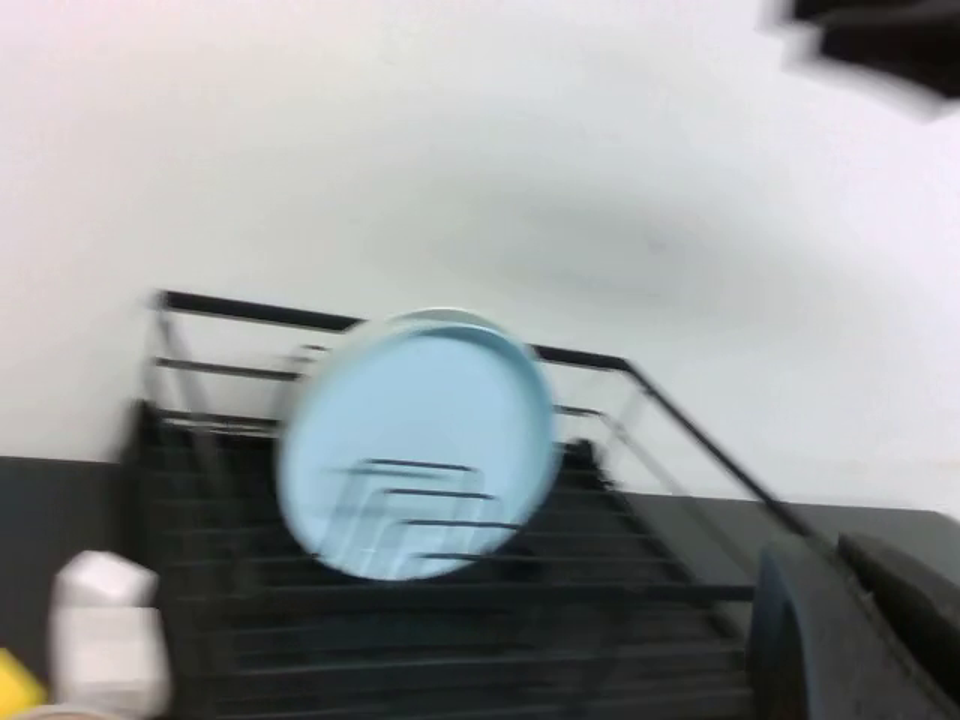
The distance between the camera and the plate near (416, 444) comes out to sixty-three centimetres.
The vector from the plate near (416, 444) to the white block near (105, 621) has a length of twenty-three centimetres.
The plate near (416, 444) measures twenty centimetres across.
